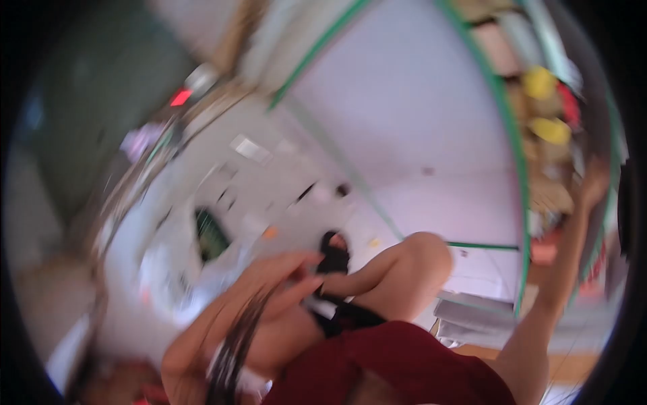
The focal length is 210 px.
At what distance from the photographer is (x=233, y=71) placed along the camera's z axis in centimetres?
52.6

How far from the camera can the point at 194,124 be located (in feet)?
1.636

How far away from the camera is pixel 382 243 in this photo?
822 mm

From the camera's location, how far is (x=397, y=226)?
0.752m

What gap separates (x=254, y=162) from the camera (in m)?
0.586

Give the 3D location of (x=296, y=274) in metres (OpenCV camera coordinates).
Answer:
(-0.027, 0.080, 0.253)

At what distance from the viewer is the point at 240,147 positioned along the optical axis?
558mm

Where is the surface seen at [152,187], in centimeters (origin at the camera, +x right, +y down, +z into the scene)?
(-46.0, -6.5, 43.5)

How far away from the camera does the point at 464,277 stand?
2.548 ft

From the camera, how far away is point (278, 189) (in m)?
0.627

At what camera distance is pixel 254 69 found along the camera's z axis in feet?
1.682

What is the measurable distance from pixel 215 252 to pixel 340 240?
401 millimetres

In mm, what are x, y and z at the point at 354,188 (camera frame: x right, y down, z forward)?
(125, -78, 705)

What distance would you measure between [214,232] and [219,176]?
164 millimetres

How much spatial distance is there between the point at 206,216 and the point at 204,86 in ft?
1.341

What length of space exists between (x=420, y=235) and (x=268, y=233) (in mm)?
421
